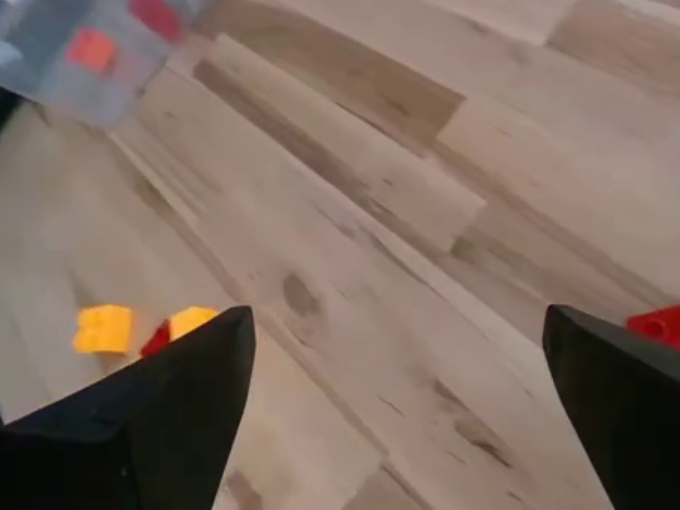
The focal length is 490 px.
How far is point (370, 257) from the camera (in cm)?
28.0
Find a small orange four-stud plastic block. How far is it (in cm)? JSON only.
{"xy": [103, 336], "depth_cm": 33.6}
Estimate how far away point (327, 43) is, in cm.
34.1
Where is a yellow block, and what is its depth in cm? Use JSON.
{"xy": [187, 316], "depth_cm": 29.1}
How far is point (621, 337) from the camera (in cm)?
8.6
